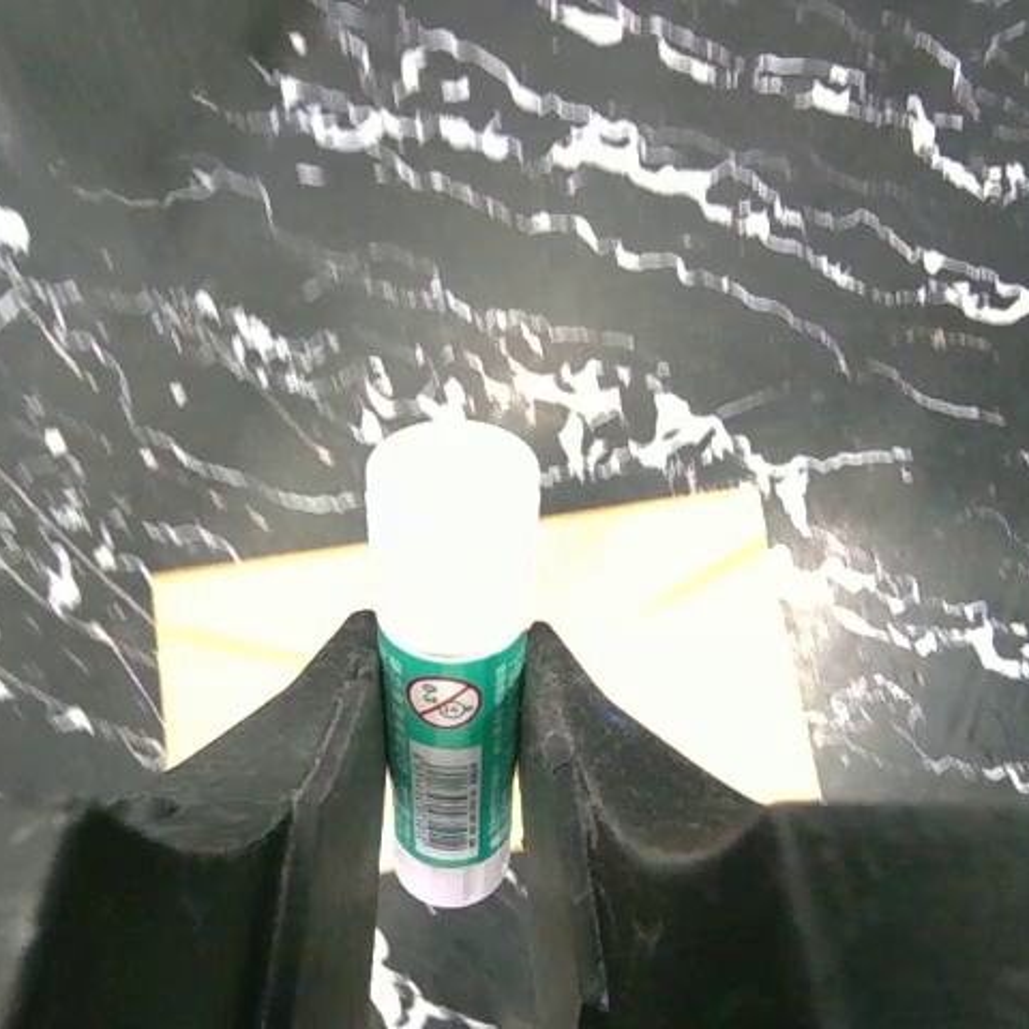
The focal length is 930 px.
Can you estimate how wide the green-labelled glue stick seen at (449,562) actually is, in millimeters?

Approximately 18 mm.

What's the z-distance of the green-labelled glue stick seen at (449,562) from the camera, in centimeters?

It's about 10.5 cm away.

